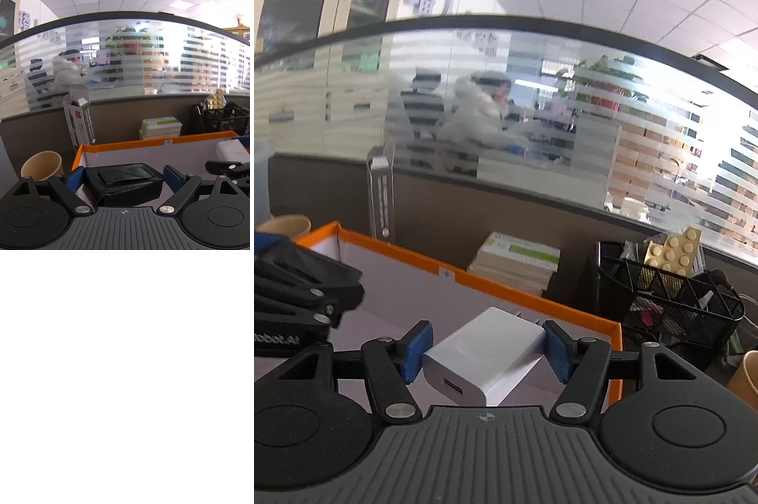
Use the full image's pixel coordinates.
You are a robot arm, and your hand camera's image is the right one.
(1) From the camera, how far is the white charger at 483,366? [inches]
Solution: 4.1 inches
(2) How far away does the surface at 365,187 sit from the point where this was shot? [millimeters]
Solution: 394 millimeters
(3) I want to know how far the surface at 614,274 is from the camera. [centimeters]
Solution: 29.5 centimeters
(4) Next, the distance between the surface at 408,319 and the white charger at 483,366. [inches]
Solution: 7.7 inches
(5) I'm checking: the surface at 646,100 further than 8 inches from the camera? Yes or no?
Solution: yes
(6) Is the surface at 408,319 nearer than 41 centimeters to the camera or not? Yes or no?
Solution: yes
